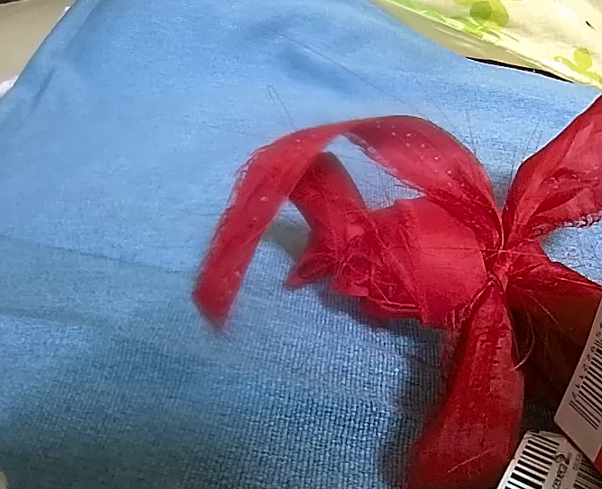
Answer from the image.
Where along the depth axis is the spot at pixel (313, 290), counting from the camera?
That's 17.9 centimeters.
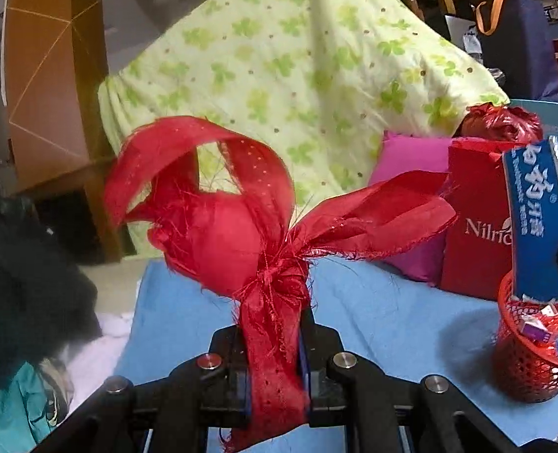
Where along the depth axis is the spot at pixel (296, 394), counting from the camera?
That's 7.9 centimeters.
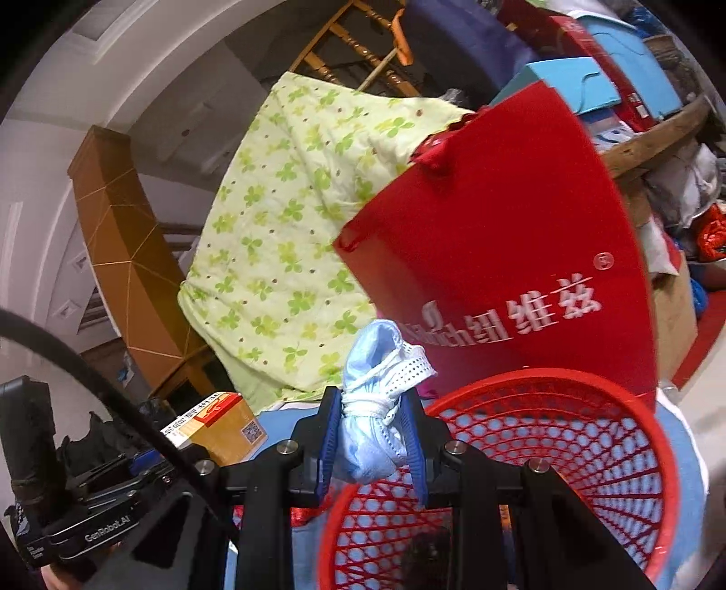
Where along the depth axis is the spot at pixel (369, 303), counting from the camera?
That's 109.5 centimeters.
